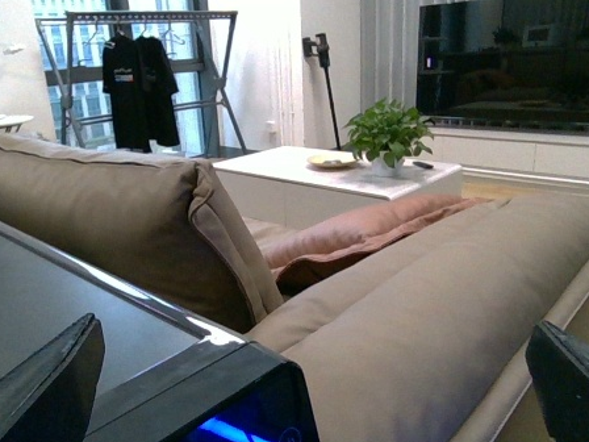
Identify the one closer to the camera: pixel column 184, row 159 or pixel column 189, row 347.
pixel column 189, row 347

Identify the one closer to the camera: pixel column 105, row 199 or pixel column 541, row 225.
pixel column 105, row 199

Identify the one closer to the camera: the beige sofa cushion at column 458, row 296 or pixel column 15, row 251.
pixel column 15, row 251

Identify the one closer to the camera: pixel column 107, row 320 or pixel column 494, row 436.
pixel column 107, row 320

